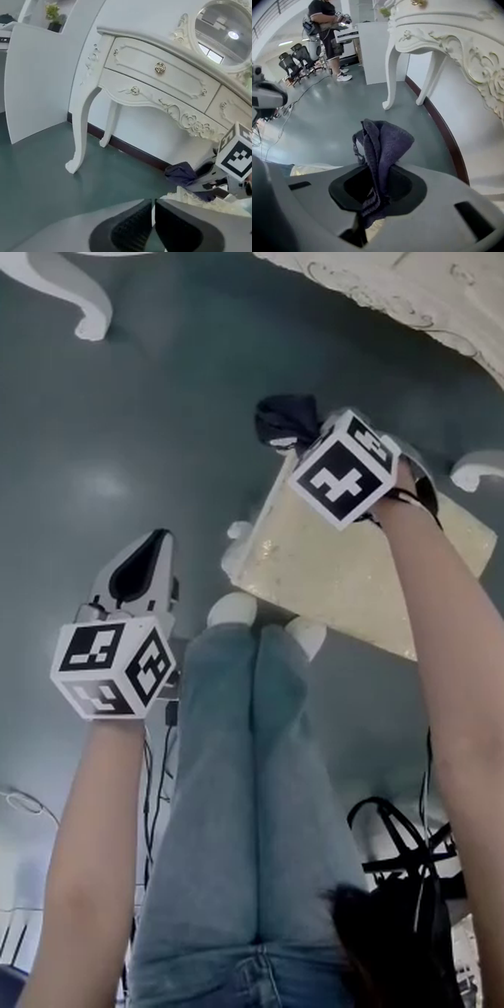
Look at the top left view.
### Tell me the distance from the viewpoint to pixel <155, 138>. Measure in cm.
86.1 cm

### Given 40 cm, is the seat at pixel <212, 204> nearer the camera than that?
yes

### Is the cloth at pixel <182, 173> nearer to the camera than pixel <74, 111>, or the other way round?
the cloth at pixel <182, 173>

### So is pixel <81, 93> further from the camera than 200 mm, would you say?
yes

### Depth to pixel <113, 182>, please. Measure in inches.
26.8 in

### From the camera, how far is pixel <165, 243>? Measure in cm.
6.1 cm

